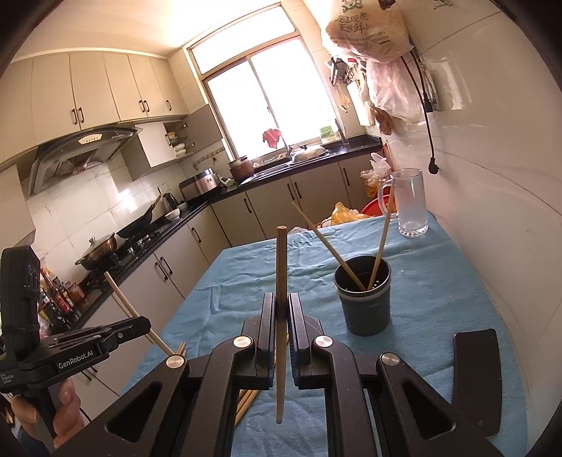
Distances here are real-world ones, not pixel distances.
How much is the distance from the spot at (313, 300) to the spot at (308, 288)?
Answer: About 4 cm.
Depth reading at the spot at (303, 165)?
Answer: About 145 cm.
What's the camera's distance to the spot at (378, 375)?
Answer: About 6 cm.
